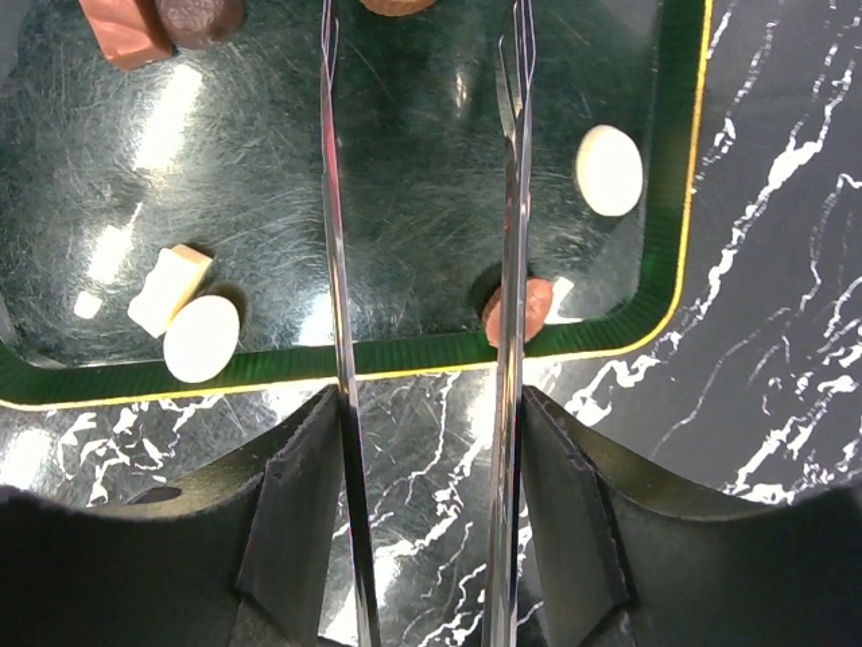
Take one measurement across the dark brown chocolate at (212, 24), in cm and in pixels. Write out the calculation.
Actual size: about 2.7 cm
Opposite edges: (163, 24), (240, 24)
Size in the image = 240 - 163 = 77 px
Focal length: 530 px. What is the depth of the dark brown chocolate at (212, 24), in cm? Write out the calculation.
Depth = focal length * actual size / size in the image = 530 * 2.7 / 77 = 18.6 cm
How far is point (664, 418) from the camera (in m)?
0.293
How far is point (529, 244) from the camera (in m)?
0.245
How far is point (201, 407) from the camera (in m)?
0.257
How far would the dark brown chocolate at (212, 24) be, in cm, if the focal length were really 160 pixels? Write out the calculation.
Depth = focal length * actual size / size in the image = 160 * 2.7 / 77 = 5.6 cm
